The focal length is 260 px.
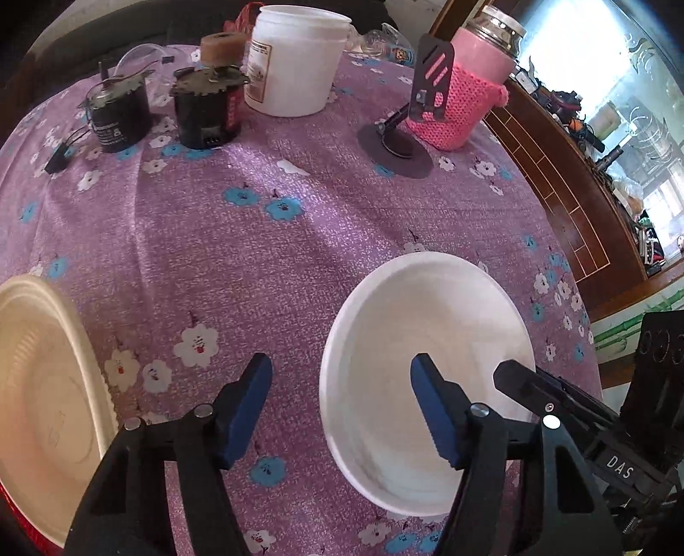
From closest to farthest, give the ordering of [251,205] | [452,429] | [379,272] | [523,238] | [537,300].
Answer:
[452,429], [379,272], [251,205], [537,300], [523,238]

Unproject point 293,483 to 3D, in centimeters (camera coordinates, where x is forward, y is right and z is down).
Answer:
(10.8, -2.5, 10.2)

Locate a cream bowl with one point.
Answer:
(38, 393)

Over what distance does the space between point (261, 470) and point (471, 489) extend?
0.348ft

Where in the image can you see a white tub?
(295,56)

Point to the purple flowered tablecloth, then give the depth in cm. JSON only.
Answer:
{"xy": [299, 239], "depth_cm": 15.9}

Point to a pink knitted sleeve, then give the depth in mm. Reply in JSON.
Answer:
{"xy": [465, 94], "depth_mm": 181}

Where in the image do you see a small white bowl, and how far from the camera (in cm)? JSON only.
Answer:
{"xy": [384, 371], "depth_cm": 14.0}

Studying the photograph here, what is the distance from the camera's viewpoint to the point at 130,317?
111 millimetres

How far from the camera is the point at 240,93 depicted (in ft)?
0.477

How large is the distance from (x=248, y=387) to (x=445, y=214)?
8.02 inches

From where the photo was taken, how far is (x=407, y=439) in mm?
128

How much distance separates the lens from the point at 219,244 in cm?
14.3

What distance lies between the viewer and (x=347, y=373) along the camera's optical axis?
3.85 inches

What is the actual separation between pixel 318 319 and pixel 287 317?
0.057 ft

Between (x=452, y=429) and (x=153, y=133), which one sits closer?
(x=452, y=429)

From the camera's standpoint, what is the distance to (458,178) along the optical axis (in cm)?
24.1

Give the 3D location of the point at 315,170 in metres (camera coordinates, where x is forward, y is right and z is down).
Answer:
(0.185, -0.020, -0.089)

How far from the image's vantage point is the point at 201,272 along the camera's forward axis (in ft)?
0.441

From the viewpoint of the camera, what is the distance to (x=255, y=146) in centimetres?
17.5

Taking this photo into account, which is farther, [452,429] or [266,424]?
[266,424]

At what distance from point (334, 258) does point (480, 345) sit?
0.110 meters

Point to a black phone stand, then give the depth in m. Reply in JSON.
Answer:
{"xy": [399, 145], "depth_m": 0.232}
